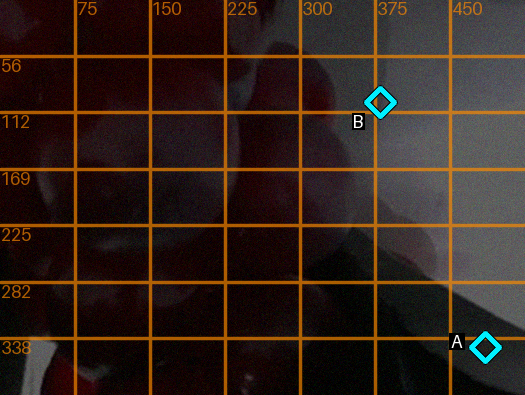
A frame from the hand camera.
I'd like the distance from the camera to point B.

It's about 153 millimeters away.

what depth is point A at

The camera is 84 millimeters from point A.

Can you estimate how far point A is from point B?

Roughly 77 millimeters in a straight line.

